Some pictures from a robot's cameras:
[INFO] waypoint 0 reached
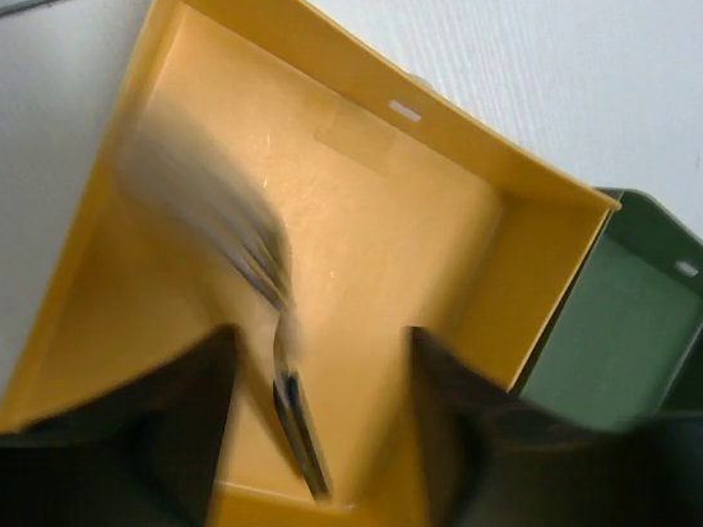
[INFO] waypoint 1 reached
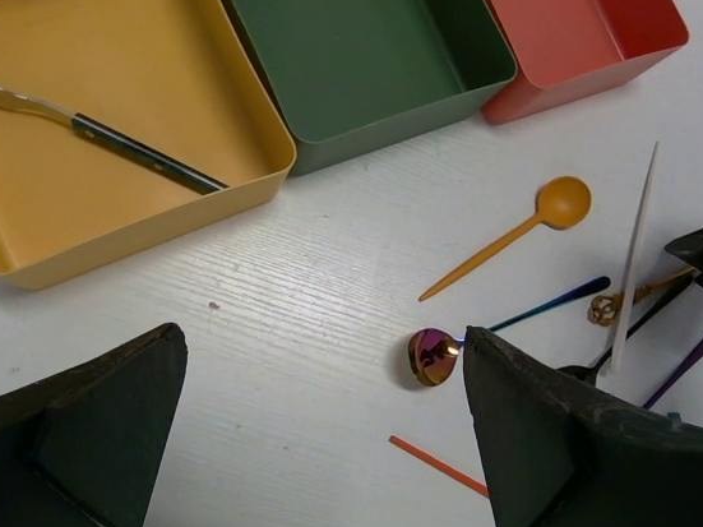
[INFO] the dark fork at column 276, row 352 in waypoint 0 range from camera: 23.3 centimetres
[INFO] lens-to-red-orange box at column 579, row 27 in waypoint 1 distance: 47.7 centimetres
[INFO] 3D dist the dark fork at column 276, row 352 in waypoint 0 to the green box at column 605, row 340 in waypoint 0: 20.7 centimetres
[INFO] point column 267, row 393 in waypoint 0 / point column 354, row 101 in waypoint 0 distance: 14.0 centimetres
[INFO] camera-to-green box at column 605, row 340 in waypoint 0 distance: 31.0 centimetres
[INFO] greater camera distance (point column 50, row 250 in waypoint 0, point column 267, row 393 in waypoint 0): point column 267, row 393 in waypoint 0
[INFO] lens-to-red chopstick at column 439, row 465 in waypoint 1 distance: 34.8 centimetres
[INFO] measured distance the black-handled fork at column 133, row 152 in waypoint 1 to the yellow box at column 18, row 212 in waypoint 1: 7.9 centimetres
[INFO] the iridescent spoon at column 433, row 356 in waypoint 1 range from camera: 33.9 centimetres
